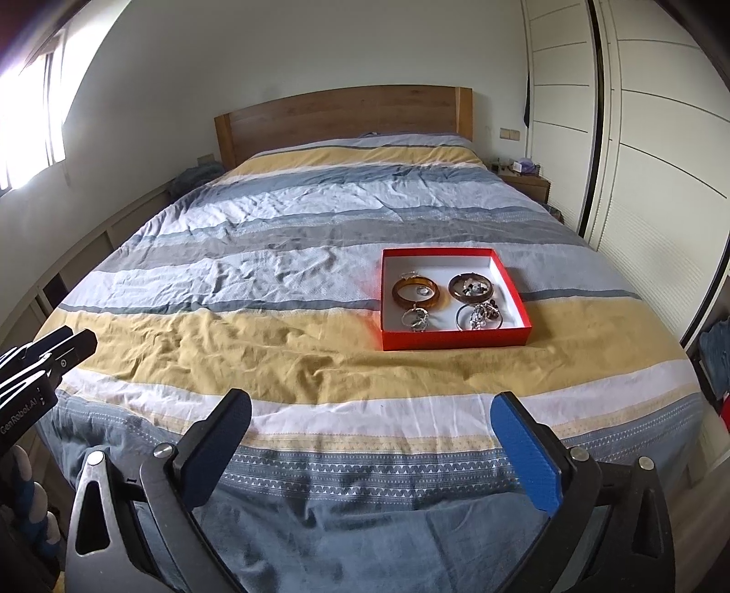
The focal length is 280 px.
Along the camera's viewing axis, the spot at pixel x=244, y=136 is 64.1 in out.
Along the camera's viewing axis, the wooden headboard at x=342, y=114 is 61.7 in out.
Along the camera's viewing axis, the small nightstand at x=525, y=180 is 59.5 in out.
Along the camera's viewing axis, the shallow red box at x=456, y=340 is 13.5 in out.
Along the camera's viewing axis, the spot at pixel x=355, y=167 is 50.2 in out.
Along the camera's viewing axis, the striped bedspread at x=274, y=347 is 15.1 in out.
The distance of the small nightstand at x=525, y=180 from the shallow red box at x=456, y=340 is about 68.0 in.
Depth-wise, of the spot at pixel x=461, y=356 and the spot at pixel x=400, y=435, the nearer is the spot at pixel x=400, y=435.
